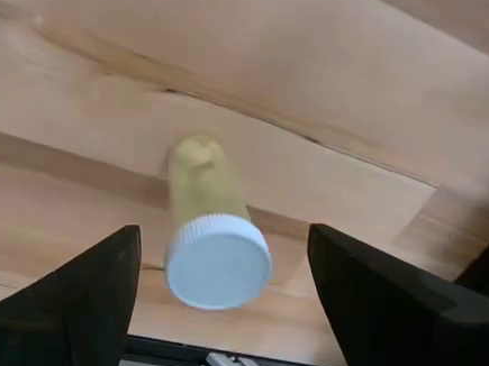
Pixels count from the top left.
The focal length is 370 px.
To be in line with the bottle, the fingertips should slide 0.8 centimeters to the left.
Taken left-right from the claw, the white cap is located 0.5 centimeters to the left.
